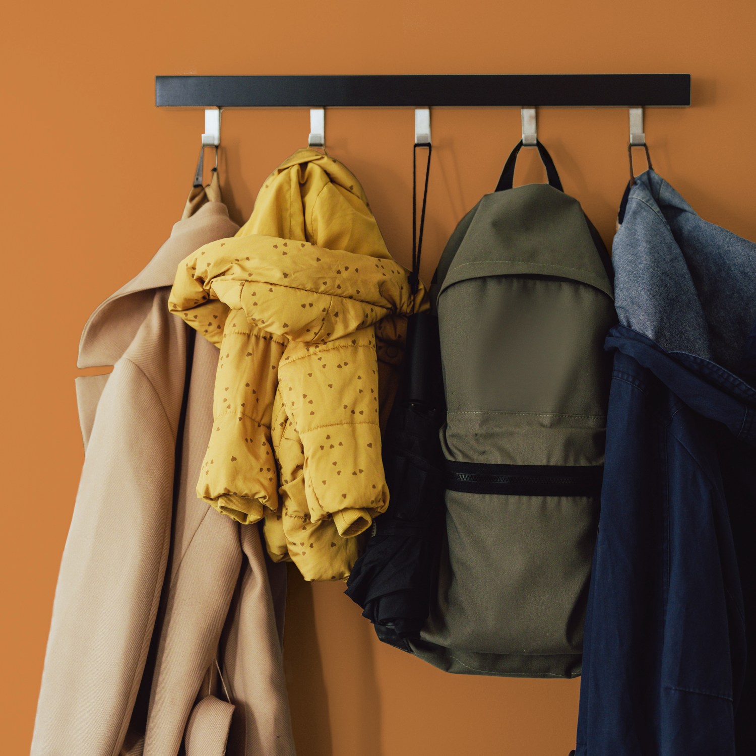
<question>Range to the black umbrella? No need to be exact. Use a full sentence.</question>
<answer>The black umbrella sits 867 mm from the camera.</answer>
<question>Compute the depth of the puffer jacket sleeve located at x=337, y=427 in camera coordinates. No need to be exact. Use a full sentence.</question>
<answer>The z-distance from the camera to the puffer jacket sleeve located at x=337, y=427 is 844 mm.</answer>
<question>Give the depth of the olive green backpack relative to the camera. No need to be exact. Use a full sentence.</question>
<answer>The camera is separated from the olive green backpack by 851 mm.</answer>
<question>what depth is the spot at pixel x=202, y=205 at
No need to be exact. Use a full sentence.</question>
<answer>The spot at pixel x=202, y=205 sits 1002 mm from the camera.</answer>
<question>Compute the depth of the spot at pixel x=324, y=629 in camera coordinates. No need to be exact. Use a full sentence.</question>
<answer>Seen from the camera, the spot at pixel x=324, y=629 lies at a depth of 1000 mm.</answer>
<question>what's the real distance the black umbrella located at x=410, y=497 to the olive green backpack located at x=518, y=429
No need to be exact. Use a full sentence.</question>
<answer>The direct distance between the black umbrella located at x=410, y=497 and the olive green backpack located at x=518, y=429 works out to 121 mm.</answer>
